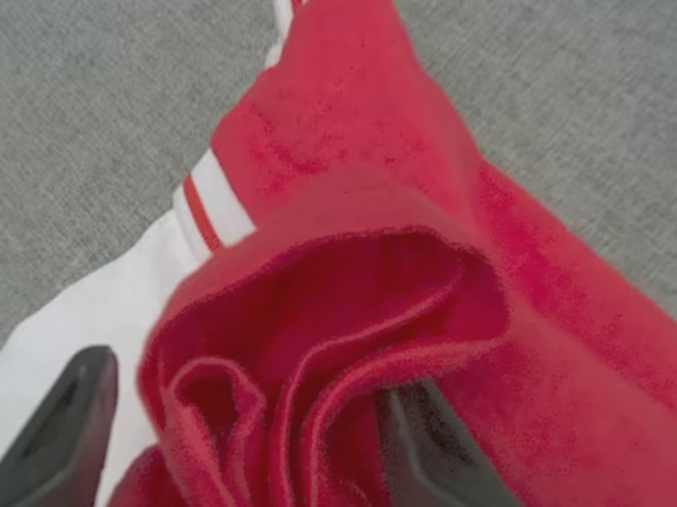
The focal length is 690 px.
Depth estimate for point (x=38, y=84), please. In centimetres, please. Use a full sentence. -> The distance between the camera and point (x=38, y=84) comes out to 19.6 centimetres.
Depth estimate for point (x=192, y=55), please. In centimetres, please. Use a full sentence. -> The distance between the camera and point (x=192, y=55) comes out to 18.2 centimetres.
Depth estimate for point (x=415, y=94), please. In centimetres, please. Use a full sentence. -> The distance between the camera and point (x=415, y=94) comes out to 13.0 centimetres.
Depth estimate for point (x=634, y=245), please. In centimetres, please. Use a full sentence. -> The distance between the camera and point (x=634, y=245) comes out to 13.7 centimetres.
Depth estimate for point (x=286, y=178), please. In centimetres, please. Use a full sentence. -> The distance between the camera and point (x=286, y=178) comes out to 13.5 centimetres.
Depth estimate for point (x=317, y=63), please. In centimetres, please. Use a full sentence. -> The distance between the camera and point (x=317, y=63) comes out to 13.5 centimetres.
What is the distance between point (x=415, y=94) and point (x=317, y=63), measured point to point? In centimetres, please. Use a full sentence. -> The Euclidean distance from point (x=415, y=94) to point (x=317, y=63) measures 2.0 centimetres.
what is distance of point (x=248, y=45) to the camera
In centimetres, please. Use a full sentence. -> Point (x=248, y=45) appears at a camera distance of 17.8 centimetres.
